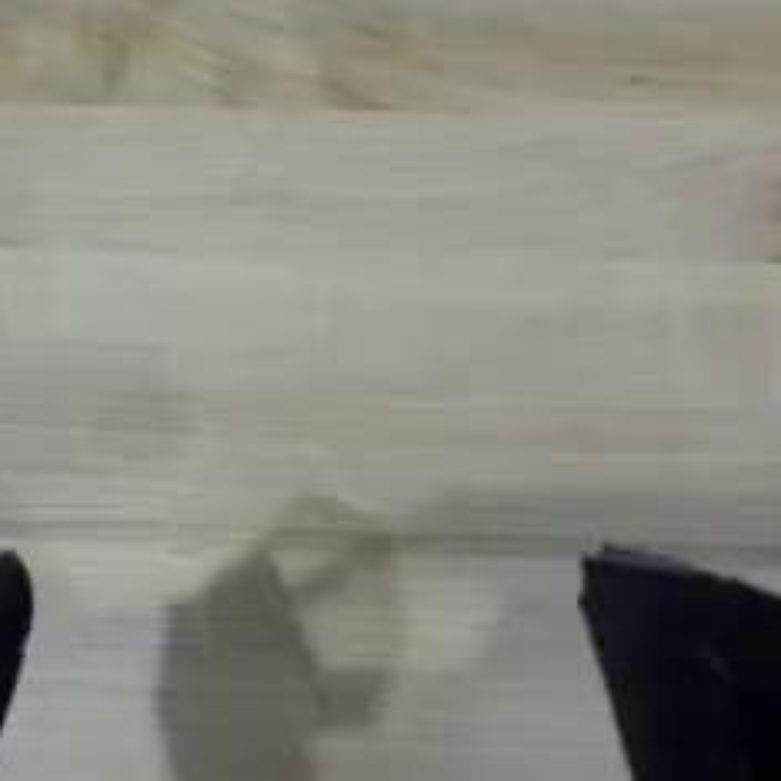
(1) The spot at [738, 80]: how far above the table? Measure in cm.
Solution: 0.0 centimeters.
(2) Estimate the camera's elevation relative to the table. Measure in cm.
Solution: 36.7 centimeters.
